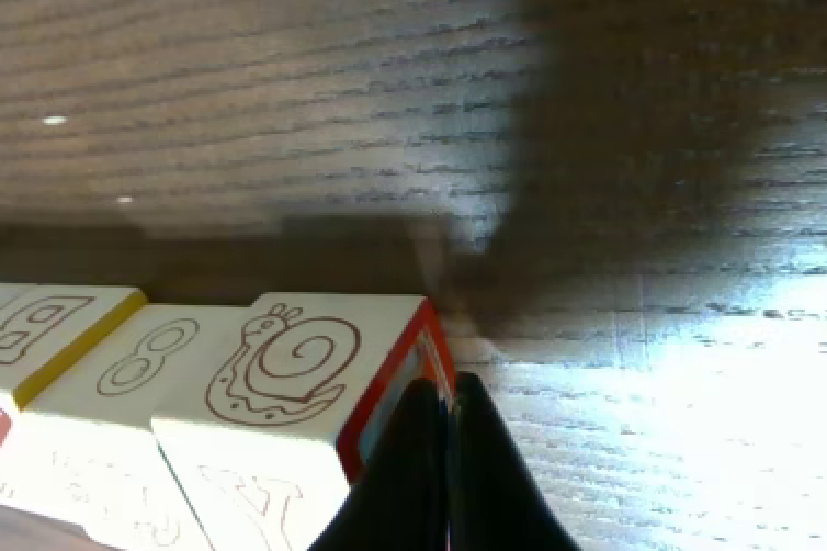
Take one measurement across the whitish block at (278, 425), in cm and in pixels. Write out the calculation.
True size: about 4.1 cm
Edge pixels: (197, 513), (399, 297)
Size in pixels = sqrt((399 - 197)^2 + (513 - 297)^2) = 296 px
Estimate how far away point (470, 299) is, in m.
0.101
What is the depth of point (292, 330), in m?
0.106
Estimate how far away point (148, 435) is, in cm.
9.7
